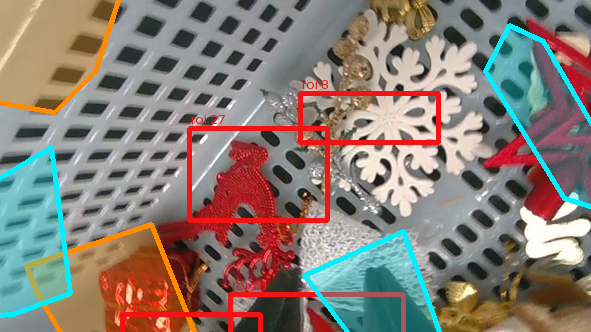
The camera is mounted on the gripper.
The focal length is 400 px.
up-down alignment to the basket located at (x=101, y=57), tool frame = 4.8 cm up
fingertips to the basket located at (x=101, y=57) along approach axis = 3.4 cm
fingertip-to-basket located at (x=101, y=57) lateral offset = 6.3 cm left
